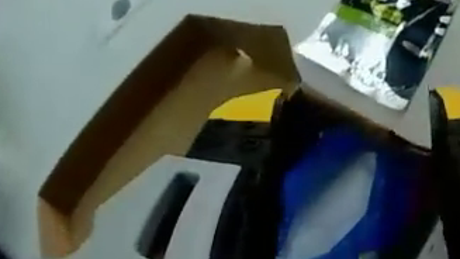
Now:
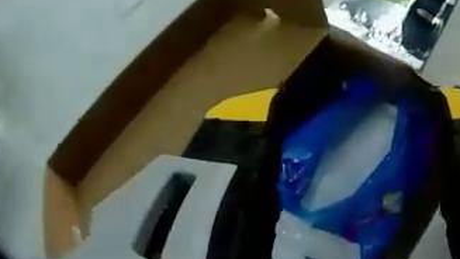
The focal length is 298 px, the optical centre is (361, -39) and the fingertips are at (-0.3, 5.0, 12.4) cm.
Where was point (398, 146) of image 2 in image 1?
[373, 210]
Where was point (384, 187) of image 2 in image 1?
[359, 247]
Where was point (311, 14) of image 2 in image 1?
[282, 65]
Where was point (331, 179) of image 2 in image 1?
[306, 235]
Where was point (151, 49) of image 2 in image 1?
[129, 82]
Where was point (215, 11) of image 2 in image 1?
[190, 44]
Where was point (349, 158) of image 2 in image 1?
[325, 214]
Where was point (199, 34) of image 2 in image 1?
[175, 68]
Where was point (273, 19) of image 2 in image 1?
[246, 60]
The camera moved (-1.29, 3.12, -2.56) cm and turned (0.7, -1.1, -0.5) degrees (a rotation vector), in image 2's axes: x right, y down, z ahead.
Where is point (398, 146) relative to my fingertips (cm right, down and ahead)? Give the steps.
Same point in image 1: (373, 210)
Lens distortion: too large to triangulate
Depth by eye ~ 14.8 cm
Right of the camera ~ 2.1 cm
Down from the camera ~ 10.7 cm
From the fingertips = (right, down, depth) - fingertips = (2.1, 10.7, 14.8) - (-0.3, 5.0, 12.4) = (2.4, 5.7, 2.4) cm
Would closing now pinch that exact spot? no
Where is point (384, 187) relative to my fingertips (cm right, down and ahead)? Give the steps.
Same point in image 1: (359, 247)
Lens distortion: too large to triangulate
Depth by eye ~ 12.9 cm
Right of the camera ~ 1.3 cm
Down from the camera ~ 12.5 cm
From the fingertips = (right, down, depth) - fingertips = (1.3, 12.5, 12.9) - (-0.3, 5.0, 12.4) = (1.6, 7.5, 0.5) cm
Would closing now pinch that exact spot? no
